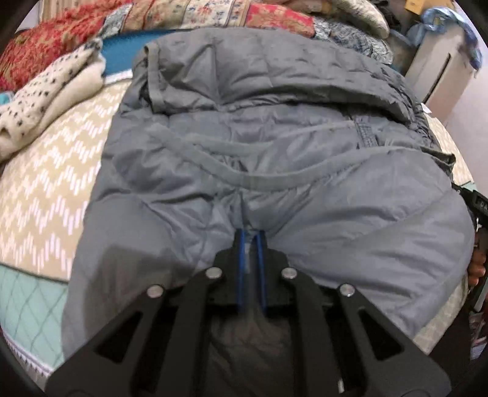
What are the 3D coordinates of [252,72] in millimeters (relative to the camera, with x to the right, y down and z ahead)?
(6, -112, 150)

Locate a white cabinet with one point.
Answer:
(436, 61)

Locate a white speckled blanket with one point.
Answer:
(46, 91)

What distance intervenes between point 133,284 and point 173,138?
96 mm

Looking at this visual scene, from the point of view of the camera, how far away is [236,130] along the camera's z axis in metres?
0.142

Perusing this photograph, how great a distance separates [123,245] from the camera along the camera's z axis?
0.083 metres

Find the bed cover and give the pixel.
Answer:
(51,170)

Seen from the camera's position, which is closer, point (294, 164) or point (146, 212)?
point (146, 212)

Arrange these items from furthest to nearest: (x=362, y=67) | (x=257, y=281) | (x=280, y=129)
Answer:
(x=362, y=67) → (x=280, y=129) → (x=257, y=281)

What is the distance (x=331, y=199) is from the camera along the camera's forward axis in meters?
0.108

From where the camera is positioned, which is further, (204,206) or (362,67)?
(362,67)

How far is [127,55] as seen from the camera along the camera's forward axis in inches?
10.72

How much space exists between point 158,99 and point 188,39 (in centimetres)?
7.5

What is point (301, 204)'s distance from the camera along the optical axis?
0.367ft

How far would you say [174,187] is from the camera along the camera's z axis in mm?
108

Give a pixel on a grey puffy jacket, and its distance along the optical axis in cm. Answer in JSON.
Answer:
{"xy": [274, 122], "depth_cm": 15.0}

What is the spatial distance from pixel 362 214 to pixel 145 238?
12.8 centimetres

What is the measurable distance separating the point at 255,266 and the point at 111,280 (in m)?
0.079

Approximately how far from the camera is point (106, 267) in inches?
2.92

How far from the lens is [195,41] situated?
0.452ft

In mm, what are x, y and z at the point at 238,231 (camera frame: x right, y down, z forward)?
(-4, 21, 105)
